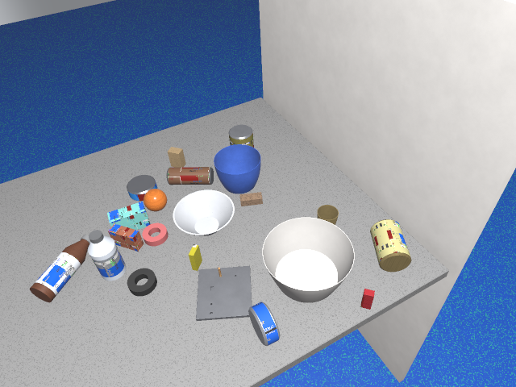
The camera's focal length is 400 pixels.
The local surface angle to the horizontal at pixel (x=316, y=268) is 0 degrees.
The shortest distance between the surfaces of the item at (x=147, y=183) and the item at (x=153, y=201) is 1.5 centimetres.
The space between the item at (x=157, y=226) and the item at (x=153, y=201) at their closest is 4.5 centimetres.
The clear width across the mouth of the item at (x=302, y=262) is 20.3 centimetres.
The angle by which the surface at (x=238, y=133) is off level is 2 degrees.
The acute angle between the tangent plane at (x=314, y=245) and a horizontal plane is 71 degrees.
